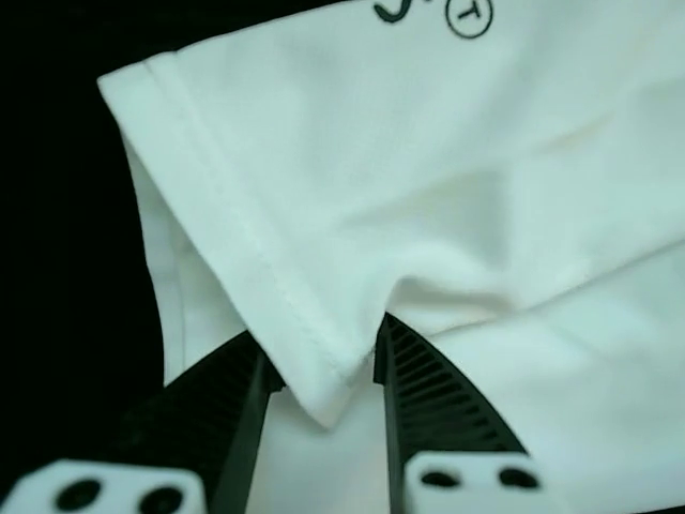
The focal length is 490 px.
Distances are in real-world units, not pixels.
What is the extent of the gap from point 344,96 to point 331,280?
0.171 ft

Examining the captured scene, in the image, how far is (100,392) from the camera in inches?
5.92

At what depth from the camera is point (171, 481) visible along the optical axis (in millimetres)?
74

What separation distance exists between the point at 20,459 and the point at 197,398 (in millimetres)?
96

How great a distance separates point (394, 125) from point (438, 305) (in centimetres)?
5.4

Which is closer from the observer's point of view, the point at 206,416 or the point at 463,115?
the point at 206,416

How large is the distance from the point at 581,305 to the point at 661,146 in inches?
2.13

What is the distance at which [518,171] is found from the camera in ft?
0.47

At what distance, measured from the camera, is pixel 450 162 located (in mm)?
142

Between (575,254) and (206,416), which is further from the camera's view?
(575,254)

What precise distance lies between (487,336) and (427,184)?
0.166ft

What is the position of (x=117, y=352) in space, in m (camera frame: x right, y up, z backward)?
(-0.065, -0.031, -0.149)

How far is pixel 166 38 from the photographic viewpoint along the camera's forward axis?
0.449 feet

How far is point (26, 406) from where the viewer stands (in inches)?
5.92

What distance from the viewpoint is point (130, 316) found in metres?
0.15

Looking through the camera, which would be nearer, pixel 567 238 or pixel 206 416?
pixel 206 416

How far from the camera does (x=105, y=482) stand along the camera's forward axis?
7.3 cm

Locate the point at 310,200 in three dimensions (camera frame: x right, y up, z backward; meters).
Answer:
(-0.006, 0.014, -0.137)

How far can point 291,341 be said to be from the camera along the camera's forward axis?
0.13 m

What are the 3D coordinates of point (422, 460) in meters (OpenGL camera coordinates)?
(0.015, -0.035, -0.080)

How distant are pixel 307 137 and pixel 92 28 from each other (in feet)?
0.22
